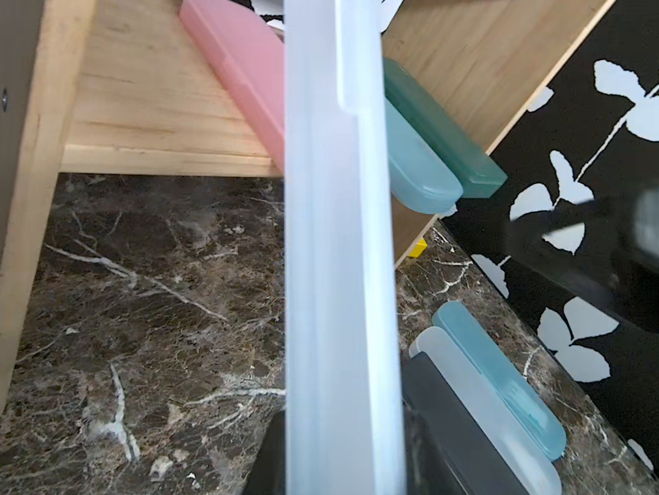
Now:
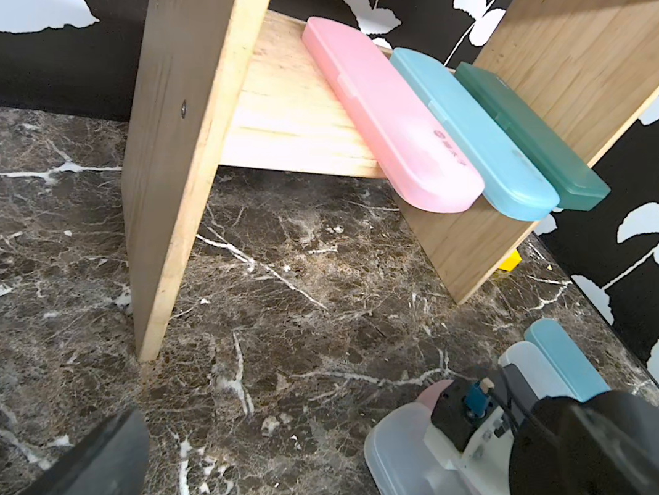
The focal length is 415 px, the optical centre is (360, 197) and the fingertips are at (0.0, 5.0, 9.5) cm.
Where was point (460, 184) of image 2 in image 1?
[365, 179]
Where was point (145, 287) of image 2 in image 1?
out of view
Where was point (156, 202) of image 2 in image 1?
out of view
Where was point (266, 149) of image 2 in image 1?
[128, 148]
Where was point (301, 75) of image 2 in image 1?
[177, 58]
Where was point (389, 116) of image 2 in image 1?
[284, 107]
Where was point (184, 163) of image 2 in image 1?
[8, 169]
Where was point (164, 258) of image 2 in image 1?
out of view
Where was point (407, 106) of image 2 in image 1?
[304, 95]
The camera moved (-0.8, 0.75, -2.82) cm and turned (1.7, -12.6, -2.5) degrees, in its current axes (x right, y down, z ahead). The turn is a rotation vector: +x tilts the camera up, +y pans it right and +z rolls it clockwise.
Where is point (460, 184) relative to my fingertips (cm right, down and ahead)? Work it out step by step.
Same point in image 1: (365, 179)
Lens distortion: small
Without the rotation = (365, 179) rotated by (-1.7, 12.6, 2.5) degrees = (459, 193)
Disparity in y = 193 - 184 = 9 px, too small to triangulate
Estimated depth ≈ 27.0 cm
Right of the camera = (x - centre x) · depth / focal length = (460 - 360) · 27.0 / 415 = 6.5 cm
Down from the camera = (y - centre y) · depth / focal length = (184 - 197) · 27.0 / 415 = -0.8 cm
From the fingertips = (right, down, depth) - fingertips = (6.5, -0.8, 27.0) - (0.0, 5.0, 9.5) = (6.5, -5.8, 17.5) cm
Would the fingertips close on that exact spot? no
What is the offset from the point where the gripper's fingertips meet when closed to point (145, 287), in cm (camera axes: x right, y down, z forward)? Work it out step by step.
Same point in image 1: out of view, so can't triangulate
Estimated depth ≈ 31.0 cm
Right of the camera ≈ -16.1 cm
Down from the camera ≈ 6.4 cm
From the fingertips = (right, down, depth) - fingertips = (-16.1, 6.4, 31.0) - (0.0, 5.0, 9.5) = (-16.1, 1.4, 21.5) cm
Would the fingertips close on that exact spot? no
